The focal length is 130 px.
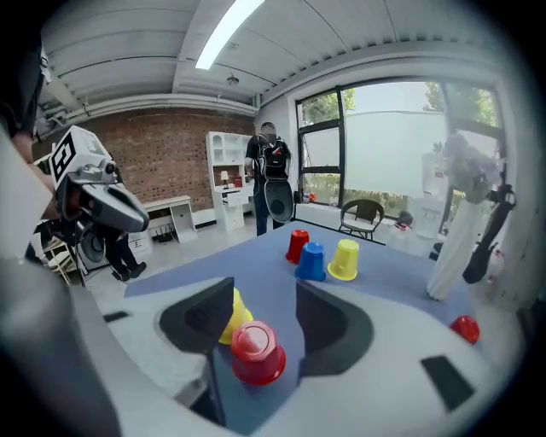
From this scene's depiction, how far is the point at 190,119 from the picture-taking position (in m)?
1.961

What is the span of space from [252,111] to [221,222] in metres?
2.585

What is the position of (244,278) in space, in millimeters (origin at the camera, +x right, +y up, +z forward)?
(-51, -145, 291)

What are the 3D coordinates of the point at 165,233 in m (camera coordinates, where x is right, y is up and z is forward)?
(-1.945, -0.293, 2.141)

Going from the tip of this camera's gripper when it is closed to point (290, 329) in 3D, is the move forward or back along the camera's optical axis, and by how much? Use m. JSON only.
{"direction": "forward", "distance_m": 0.063}

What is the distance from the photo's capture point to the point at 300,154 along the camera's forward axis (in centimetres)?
250.4

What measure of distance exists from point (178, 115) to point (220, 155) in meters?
1.202

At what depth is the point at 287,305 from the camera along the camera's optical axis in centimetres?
21.5

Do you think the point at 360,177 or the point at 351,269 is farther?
the point at 360,177

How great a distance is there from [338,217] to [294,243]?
1.962 meters

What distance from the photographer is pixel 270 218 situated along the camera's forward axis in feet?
9.950

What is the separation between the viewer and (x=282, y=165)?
134.4 centimetres

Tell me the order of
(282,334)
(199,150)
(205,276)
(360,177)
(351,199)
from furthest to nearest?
(199,150) → (351,199) → (360,177) → (205,276) → (282,334)

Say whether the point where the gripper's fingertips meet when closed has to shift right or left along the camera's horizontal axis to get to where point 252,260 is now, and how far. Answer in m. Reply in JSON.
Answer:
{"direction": "left", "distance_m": 0.032}

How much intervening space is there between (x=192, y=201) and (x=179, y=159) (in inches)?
34.21

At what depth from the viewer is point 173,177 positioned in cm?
209.6

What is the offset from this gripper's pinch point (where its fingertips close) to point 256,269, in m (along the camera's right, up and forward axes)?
(-0.018, -0.080, 0.217)

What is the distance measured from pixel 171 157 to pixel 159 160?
0.805 feet

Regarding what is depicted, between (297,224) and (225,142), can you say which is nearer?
(297,224)

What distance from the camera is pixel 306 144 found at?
2388mm

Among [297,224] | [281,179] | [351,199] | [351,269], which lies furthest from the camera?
[351,199]

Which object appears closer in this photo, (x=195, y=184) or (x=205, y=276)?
(x=205, y=276)

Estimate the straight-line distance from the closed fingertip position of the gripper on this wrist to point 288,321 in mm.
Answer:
153

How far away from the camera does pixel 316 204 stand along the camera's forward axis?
2.477 metres

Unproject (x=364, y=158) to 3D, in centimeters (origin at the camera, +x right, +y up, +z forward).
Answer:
(157.5, 95.7, 164.5)

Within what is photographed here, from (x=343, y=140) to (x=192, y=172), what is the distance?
9.306 ft

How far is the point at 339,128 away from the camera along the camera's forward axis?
1.727 m
